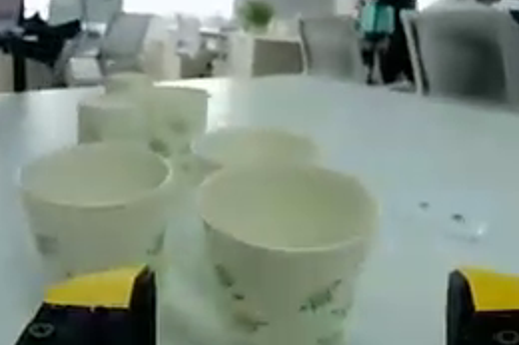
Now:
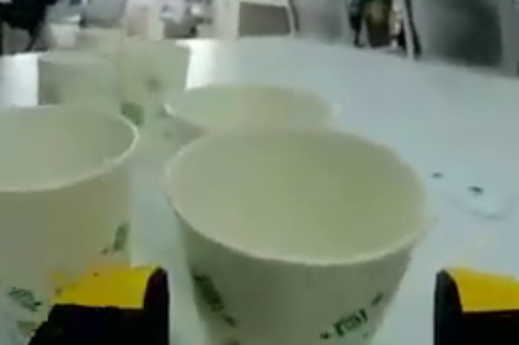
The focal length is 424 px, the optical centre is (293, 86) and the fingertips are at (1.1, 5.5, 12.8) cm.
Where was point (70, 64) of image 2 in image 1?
[106, 109]
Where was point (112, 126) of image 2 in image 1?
[149, 163]
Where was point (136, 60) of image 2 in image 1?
[162, 105]
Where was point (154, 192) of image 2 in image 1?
[186, 218]
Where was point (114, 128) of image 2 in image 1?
[150, 164]
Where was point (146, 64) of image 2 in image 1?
[171, 109]
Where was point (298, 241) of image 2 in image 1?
[301, 241]
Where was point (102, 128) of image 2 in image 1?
[140, 165]
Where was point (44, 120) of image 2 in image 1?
[93, 158]
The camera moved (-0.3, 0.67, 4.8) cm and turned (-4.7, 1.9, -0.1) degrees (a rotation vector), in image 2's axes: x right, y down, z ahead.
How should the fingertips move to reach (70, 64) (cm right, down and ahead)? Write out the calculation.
In image 1: (106, 109)
Lens distortion: too large to triangulate
Estimated depth ≈ 23.0 cm
Right of the camera ≈ -13.4 cm
Down from the camera ≈ -1.3 cm
From the fingertips = (right, down, depth) - fingertips = (-13.4, -1.3, 23.0) - (1.1, 5.5, 12.8) = (-14.5, -6.8, 10.2) cm
Between the fingers? no
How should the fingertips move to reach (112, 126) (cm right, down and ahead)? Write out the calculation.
In image 1: (149, 163)
Lens distortion: too large to triangulate
Estimated depth ≈ 14.6 cm
Right of the camera ≈ -6.7 cm
Down from the camera ≈ 1.5 cm
From the fingertips = (right, down, depth) - fingertips = (-6.7, 1.5, 14.6) - (1.1, 5.5, 12.8) = (-7.8, -4.0, 1.8) cm
Between the fingers? no
